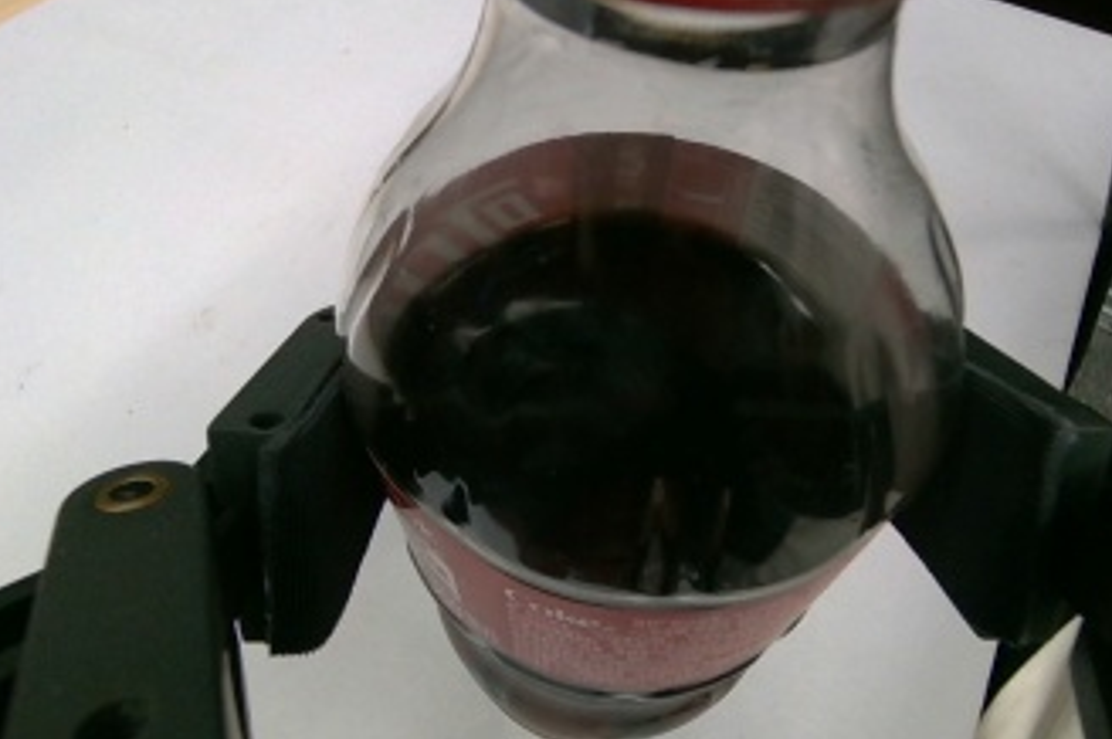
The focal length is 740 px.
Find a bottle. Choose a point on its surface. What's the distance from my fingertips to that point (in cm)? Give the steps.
Where the fingertips would meet: pixel (635, 352), depth ~ 11.2 cm
Bottle: pixel (652, 310), depth ~ 6.6 cm
Forward = object depth - fingertip depth = 6.6 - 11.2 = -4.6 cm
Right of the fingertips ~ -0.2 cm
Down from the fingertips ~ -0.5 cm
Straight-line distance = sqrt(forward**2 + right**2 + down**2) = sqrt((-4.6)**2 + (-0.2)**2 + (-0.5)**2) = 4.6 cm
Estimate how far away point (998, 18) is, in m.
0.384
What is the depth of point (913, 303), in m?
0.073
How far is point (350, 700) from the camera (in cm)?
20.2
